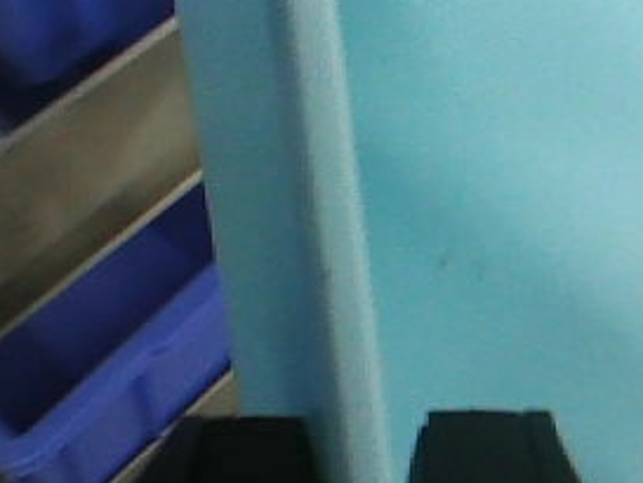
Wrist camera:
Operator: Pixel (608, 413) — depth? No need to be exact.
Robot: Approximately 21cm.
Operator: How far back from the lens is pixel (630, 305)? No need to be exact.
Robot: Approximately 21cm.
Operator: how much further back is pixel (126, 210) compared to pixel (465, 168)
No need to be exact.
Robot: Approximately 25cm.
